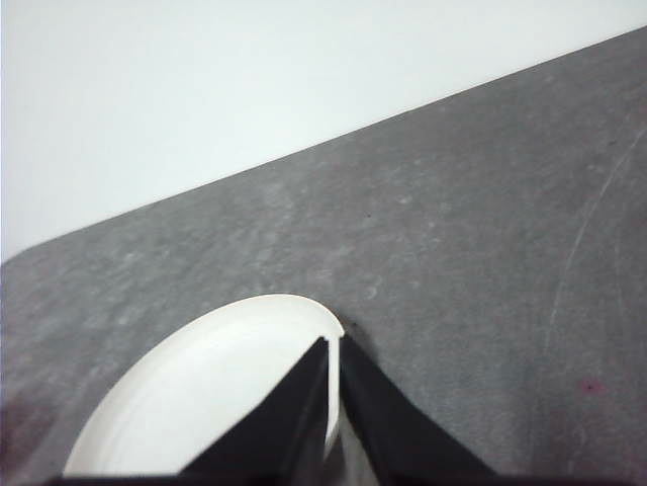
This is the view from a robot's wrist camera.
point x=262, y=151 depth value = 29.9 inches
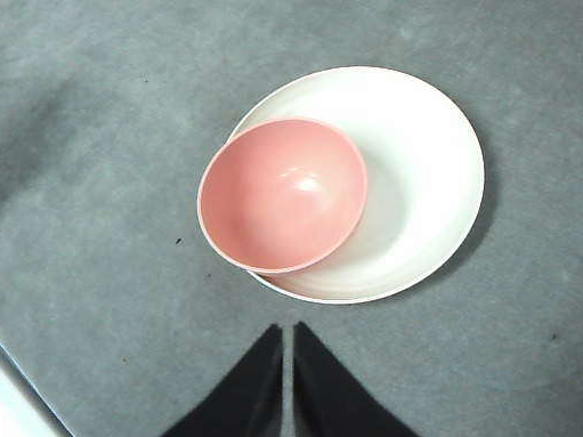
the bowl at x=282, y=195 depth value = 16.0 inches
